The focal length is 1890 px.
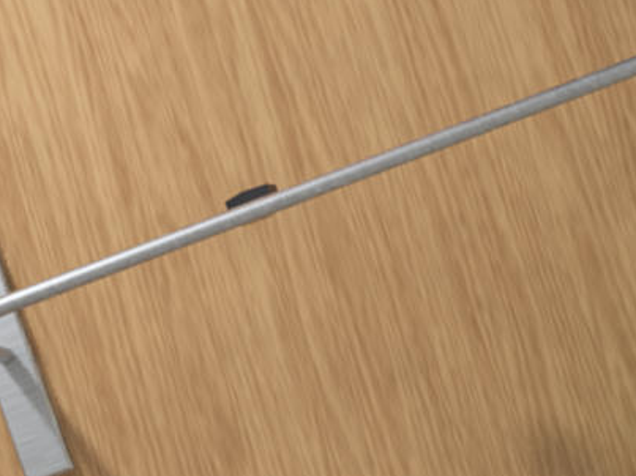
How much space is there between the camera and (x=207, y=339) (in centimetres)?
118.4

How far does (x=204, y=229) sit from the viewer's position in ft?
3.227

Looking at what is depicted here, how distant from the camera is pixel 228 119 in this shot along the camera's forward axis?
1200mm

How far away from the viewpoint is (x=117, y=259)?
0.985 metres

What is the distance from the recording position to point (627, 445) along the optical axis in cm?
115.9

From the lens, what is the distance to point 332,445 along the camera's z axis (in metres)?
1.171

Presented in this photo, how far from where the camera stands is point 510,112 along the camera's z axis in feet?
3.216

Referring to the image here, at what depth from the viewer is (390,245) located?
118.4cm

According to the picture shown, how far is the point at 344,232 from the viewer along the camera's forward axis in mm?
1186
